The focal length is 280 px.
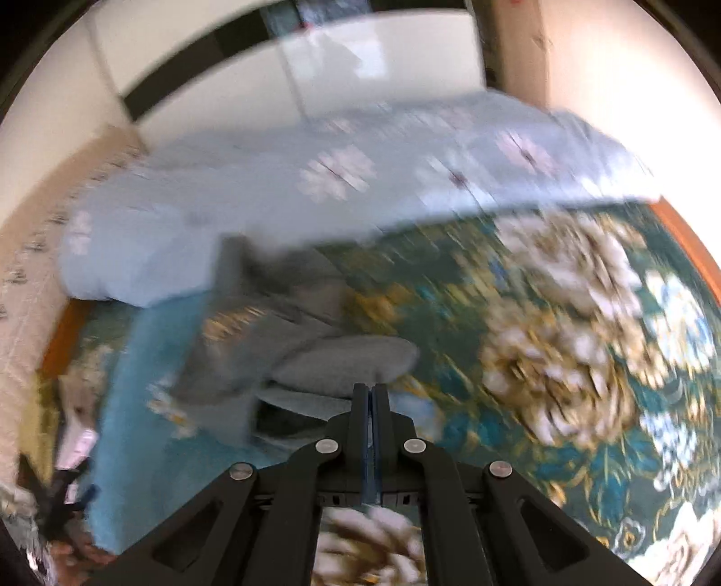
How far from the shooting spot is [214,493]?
5.5 centimetres

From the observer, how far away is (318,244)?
1.616ft

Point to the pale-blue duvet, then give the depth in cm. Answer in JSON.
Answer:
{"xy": [271, 203], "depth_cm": 57.6}

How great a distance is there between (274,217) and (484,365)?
49.0 cm

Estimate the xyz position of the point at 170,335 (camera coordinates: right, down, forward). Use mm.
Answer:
(-419, 42, 484)

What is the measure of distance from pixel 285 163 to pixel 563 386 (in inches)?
32.87

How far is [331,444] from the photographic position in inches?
3.20

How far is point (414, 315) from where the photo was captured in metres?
0.368

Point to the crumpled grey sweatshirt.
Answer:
(280, 334)

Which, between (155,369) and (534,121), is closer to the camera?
(155,369)

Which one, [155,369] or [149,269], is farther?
[149,269]

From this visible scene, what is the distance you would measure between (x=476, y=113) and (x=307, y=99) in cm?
96.3

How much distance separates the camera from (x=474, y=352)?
313mm

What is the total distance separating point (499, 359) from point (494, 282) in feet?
0.404

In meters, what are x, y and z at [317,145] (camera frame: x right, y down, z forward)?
(-0.149, -0.529, 0.734)

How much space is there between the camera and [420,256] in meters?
0.429

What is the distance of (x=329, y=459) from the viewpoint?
0.243 ft

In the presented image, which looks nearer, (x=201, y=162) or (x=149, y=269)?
(x=149, y=269)

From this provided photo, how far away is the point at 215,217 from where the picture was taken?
23.97 inches
